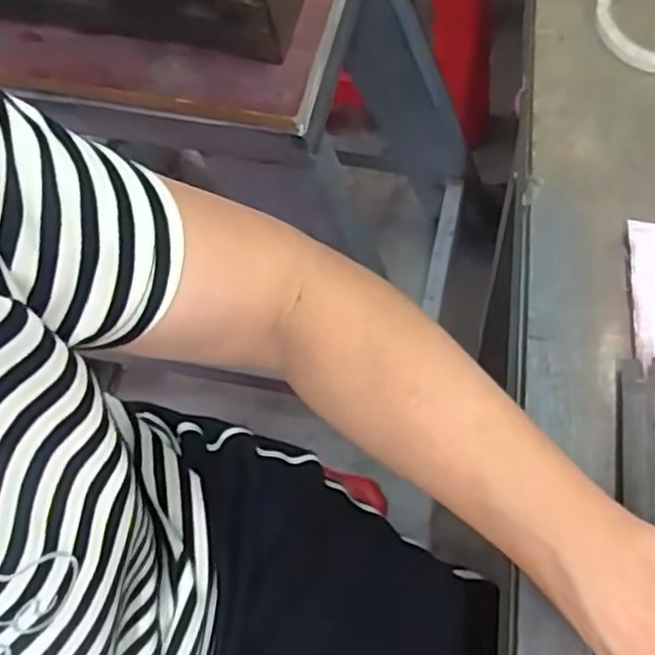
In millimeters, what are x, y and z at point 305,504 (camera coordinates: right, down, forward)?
(-14, 138, 568)

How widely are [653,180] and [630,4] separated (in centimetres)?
14.7

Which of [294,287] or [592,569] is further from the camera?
[294,287]

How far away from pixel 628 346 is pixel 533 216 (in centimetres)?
9.6

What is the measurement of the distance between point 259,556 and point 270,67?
0.372 m

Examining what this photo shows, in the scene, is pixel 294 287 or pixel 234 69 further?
pixel 234 69

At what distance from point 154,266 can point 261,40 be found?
0.308 m

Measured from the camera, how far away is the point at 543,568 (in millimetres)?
274

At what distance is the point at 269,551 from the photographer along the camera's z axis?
55.6 centimetres

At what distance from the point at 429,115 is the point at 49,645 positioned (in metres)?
0.798

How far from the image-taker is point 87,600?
0.285m

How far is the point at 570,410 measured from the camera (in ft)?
1.209

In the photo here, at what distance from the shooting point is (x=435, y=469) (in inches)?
11.89

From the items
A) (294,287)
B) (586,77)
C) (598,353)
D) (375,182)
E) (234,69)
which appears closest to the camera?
(294,287)

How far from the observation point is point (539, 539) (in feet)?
0.897

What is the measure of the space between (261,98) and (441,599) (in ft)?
1.369

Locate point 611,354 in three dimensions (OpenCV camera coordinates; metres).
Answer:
(0.160, 0.015, 0.376)

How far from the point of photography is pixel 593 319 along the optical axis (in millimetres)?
381

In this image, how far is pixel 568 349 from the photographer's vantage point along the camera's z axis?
37.9 cm

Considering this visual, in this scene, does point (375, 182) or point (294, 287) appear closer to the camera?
point (294, 287)

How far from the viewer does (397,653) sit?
55.7 centimetres

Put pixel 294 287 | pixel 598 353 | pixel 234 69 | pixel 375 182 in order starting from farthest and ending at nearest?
1. pixel 375 182
2. pixel 234 69
3. pixel 598 353
4. pixel 294 287

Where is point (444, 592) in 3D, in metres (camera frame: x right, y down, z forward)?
(0.098, 0.212, 0.572)
